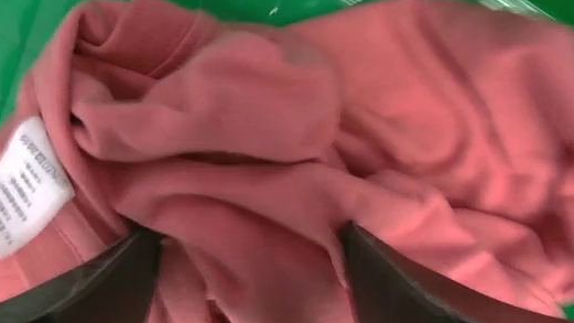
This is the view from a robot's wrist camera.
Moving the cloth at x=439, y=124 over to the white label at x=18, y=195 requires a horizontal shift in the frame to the left.
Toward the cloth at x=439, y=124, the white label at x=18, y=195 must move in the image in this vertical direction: up.
